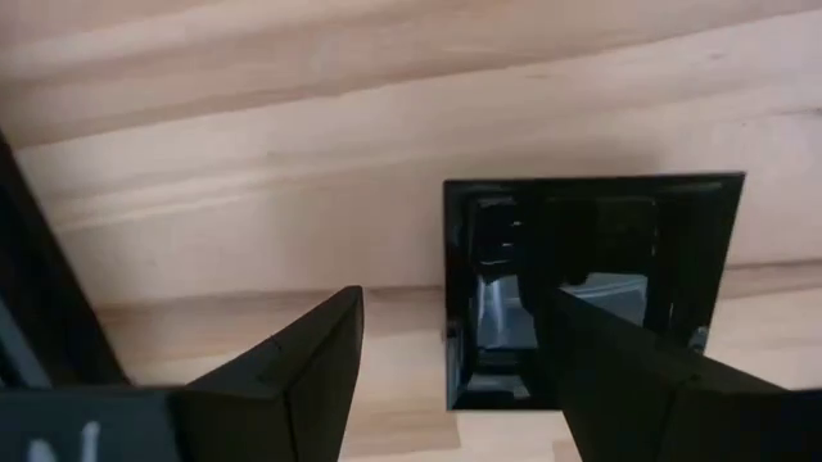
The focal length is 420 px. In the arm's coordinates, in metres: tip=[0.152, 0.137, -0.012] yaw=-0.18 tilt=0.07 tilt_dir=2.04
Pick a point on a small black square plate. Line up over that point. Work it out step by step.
Small black square plate: at (632, 250)
Spot straight below the gripper: (452, 308)
Error right in the image ≈ 0.039 m
Error up in the image ≈ 0.020 m
Image right, in the arm's axes = (cos(yaw), sin(yaw)) = (cos(-0.18), sin(-0.18)) = (0.984, -0.179)
Image up, in the arm's axes = (-sin(yaw), cos(yaw)) = (0.179, 0.984)
Move = error right × image right + error up × image up = 0.039 × (0.984, -0.179) + 0.020 × (0.179, 0.984) = (0.042, 0.013) m
Target = tip + move = (0.152, 0.137) + (0.042, 0.013) = (0.194, 0.150) m
Distance to move = √(0.042² + 0.013²) = 0.044 m
Lined up to begin with (within 0.02 m)? 0.044 ≥ 0.02, so no
